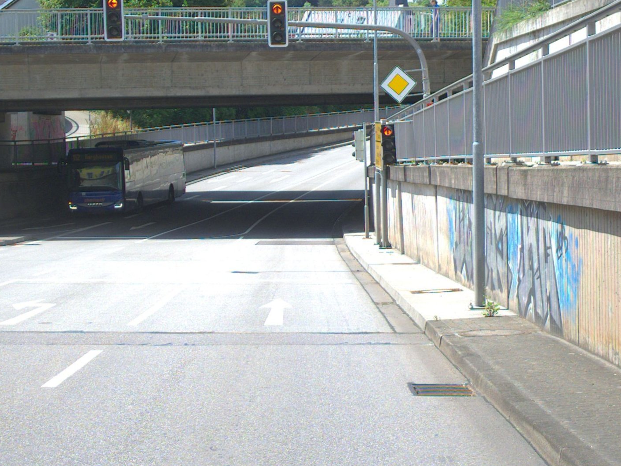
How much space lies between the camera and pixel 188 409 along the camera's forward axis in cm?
1116

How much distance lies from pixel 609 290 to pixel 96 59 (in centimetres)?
4143

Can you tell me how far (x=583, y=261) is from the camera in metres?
14.0

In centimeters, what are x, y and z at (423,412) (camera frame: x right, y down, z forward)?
(82, 130, 1099)

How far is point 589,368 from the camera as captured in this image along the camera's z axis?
12.3 metres

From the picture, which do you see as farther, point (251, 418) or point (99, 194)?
point (99, 194)

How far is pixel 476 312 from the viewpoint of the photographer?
18295 millimetres

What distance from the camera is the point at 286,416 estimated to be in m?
10.7

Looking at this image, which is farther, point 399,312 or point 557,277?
point 399,312

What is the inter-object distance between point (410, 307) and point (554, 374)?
9389mm

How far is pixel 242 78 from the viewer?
5420 cm

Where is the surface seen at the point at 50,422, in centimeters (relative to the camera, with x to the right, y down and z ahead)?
(-181, 131, 1049)

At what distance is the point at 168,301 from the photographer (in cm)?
2286

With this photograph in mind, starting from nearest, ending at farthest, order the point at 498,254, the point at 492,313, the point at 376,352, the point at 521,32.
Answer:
the point at 376,352 < the point at 492,313 < the point at 498,254 < the point at 521,32

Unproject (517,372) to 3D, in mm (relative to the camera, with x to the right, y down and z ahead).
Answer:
(1693, 1134, 12308)

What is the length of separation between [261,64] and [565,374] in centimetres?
4285

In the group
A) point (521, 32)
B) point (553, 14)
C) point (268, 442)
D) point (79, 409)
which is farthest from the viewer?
point (521, 32)

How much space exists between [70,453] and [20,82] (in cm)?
4506

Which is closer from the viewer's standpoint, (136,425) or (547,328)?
(136,425)

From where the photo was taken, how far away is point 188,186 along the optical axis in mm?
72877

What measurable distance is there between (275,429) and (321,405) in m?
1.37

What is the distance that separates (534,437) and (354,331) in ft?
27.1

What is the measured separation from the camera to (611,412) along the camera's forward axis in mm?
9914
